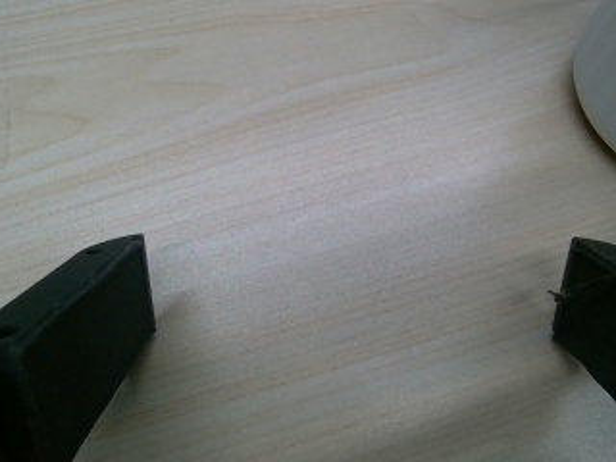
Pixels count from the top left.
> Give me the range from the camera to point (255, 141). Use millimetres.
124
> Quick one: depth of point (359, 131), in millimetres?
125
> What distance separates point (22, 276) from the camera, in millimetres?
108
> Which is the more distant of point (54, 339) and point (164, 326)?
point (164, 326)
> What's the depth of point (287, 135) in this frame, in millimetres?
125
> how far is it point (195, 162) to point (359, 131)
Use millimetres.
49
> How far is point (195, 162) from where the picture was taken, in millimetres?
121
